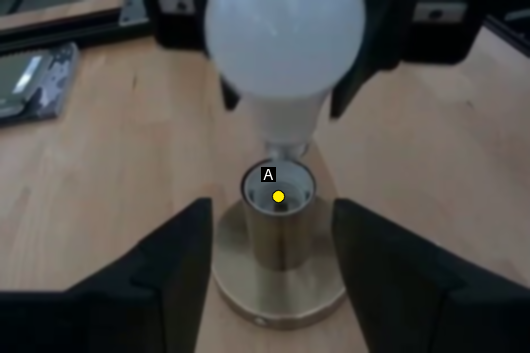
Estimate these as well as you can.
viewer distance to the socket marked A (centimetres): 20.2
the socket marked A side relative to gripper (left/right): right
